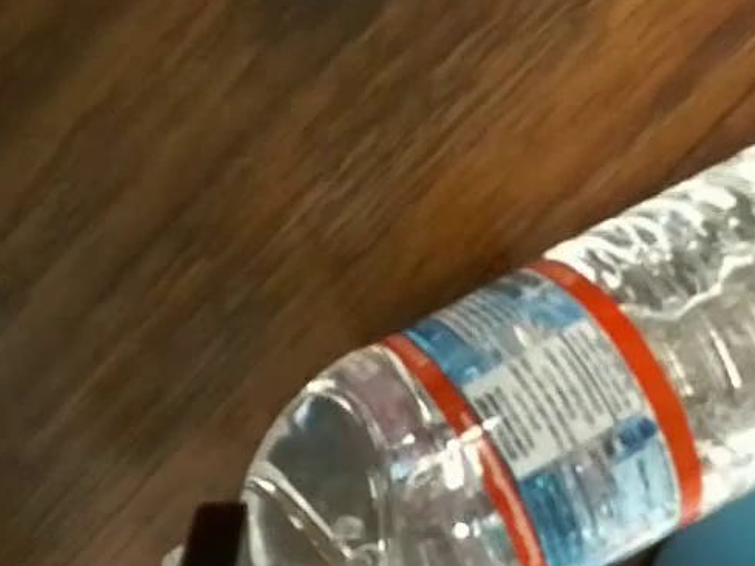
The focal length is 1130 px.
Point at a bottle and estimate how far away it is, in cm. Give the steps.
Position in the image: (502, 449)
Edges: (587, 232), (728, 502)
Size in the image = √((728 - 587)² + (502 - 232)²) = 305 px
True size ≈ 6.0 cm
Depth = focal length × true size / size in the image = 1130 × 6.0 / 305 = 22.2 cm
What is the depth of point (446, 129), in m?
0.221
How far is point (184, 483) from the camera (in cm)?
25.1
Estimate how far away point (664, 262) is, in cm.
21.9
